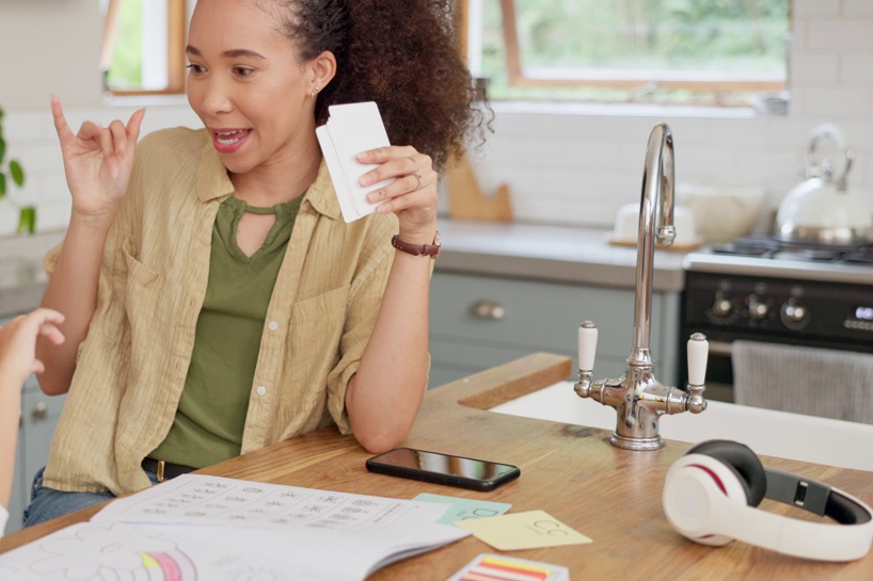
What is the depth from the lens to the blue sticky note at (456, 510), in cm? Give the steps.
Edges: (412, 499), (507, 511)
Physical size across the view ≈ 11.1 cm
Size in pixels = √((507 − 412)² + (511 − 499)²) = 96 px
Focal length ≈ 1430 px
Depth = focal length × physical size / size in pixels = 1430 × 11.1 / 96 = 165.3 cm
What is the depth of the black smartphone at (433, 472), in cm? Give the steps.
Edges: (369, 458), (510, 481)
Physical size across the view ≈ 17.9 cm
Size in pixels = √((510 − 369)² + (481 − 458)²) = 143 px
Depth = focal length × physical size / size in pixels = 1430 × 17.9 / 143 = 179.0 cm
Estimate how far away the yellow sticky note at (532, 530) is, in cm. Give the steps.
Edges: (457, 522), (592, 541)
Physical size across the view ≈ 14.8 cm
Size in pixels = √((592 − 457)² + (541 − 522)²) = 136 px
Depth = focal length × physical size / size in pixels = 1430 × 14.8 / 136 = 155.6 cm
